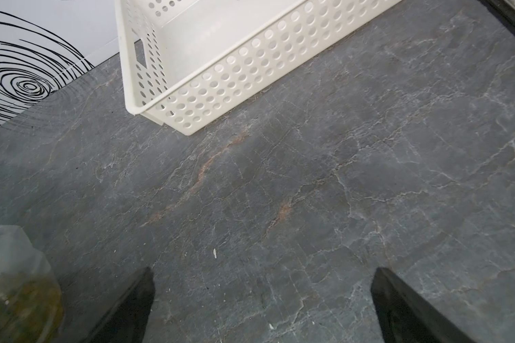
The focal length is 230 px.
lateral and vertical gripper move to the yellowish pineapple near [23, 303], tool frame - 26.2 cm to the left, 16.3 cm down
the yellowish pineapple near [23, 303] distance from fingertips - 32.1 cm
